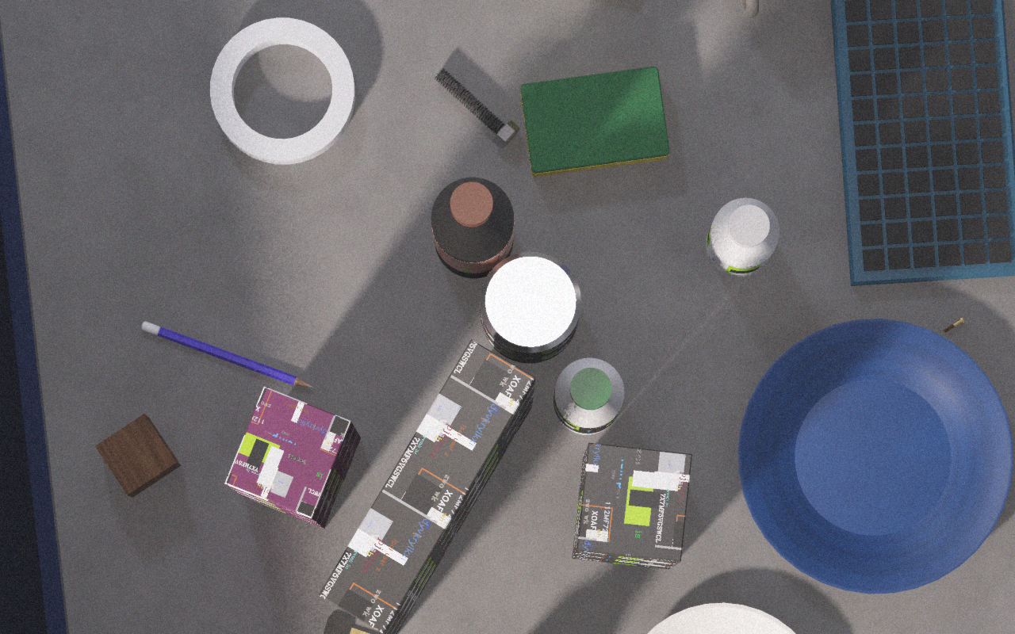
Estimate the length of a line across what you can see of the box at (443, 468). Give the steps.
Physical span: about 20.1 cm
Edges: (356, 616), (508, 361)
Span in pixels = sqrt((508 - 356)^2 + (616 - 361)^2) = 297 px
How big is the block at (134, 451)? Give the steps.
Physical span: about 4.7 cm
Edges: (120, 430), (155, 482)
Span in pixels = sqrt((155 - 120)^2 + (482 - 430)^2) = 63 px
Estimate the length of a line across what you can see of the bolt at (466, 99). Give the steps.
Physical span: about 7.6 cm
Edges: (437, 73), (511, 139)
Span in pixels = sqrt((511 - 437)^2 + (139 - 73)^2) = 99 px
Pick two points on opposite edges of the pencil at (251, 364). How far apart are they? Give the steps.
Physical span: about 13.6 cm
Edges: (142, 325), (312, 387)
Span in pixels = sqrt((312 - 142)^2 + (387 - 325)^2) = 181 px
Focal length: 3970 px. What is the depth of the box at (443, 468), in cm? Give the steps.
Distance from the camera = focal length * physical span / span in pixels = 3970 * 20.1 / 297 = 268.7 cm
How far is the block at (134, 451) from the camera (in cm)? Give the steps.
Distance from the camera = focal length * physical span / span in pixels = 3970 * 4.7 / 63 = 296.2 cm
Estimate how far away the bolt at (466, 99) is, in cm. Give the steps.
Distance from the camera = focal length * physical span / span in pixels = 3970 * 7.6 / 99 = 304.8 cm
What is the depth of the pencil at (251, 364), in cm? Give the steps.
Distance from the camera = focal length * physical span / span in pixels = 3970 * 13.6 / 181 = 298.3 cm
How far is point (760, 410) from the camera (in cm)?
297.5
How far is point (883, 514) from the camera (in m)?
2.984
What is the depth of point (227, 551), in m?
2.984
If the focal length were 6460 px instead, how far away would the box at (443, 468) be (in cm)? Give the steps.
Distance from the camera = focal length * physical span / span in pixels = 6460 * 20.1 / 297 = 437.2 cm
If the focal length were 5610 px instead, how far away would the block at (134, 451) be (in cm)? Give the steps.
Distance from the camera = focal length * physical span / span in pixels = 5610 * 4.7 / 63 = 418.5 cm
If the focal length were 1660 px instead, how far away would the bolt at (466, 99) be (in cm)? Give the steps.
Distance from the camera = focal length * physical span / span in pixels = 1660 * 7.6 / 99 = 127.4 cm
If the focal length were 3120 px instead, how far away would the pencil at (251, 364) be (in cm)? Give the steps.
Distance from the camera = focal length * physical span / span in pixels = 3120 * 13.6 / 181 = 234.4 cm
